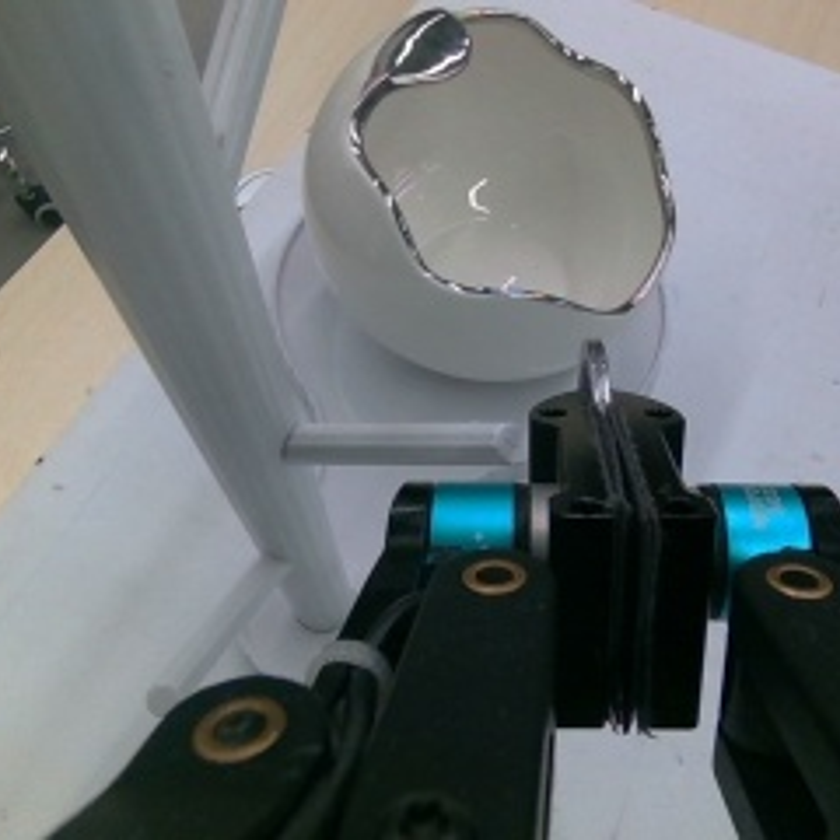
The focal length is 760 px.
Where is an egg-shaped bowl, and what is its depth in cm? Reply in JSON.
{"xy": [512, 194], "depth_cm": 31.6}
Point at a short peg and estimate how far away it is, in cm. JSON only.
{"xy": [397, 442], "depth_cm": 12.8}
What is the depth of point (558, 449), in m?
0.104
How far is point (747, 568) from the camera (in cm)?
7.4
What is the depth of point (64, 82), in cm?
7.4
